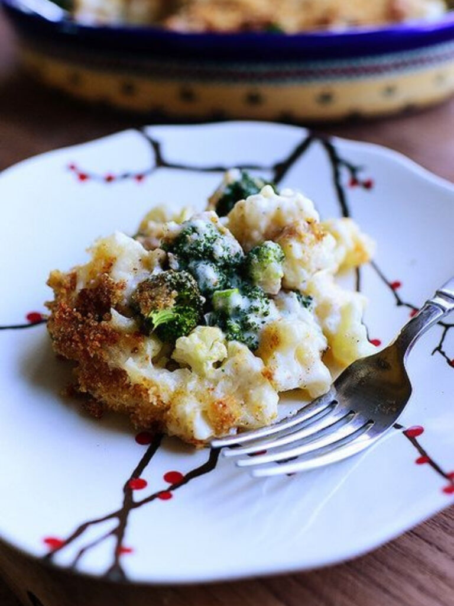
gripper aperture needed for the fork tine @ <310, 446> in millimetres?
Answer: ~4 mm
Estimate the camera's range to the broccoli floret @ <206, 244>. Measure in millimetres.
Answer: ~429 mm
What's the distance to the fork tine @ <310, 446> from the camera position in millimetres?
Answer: ~396 mm
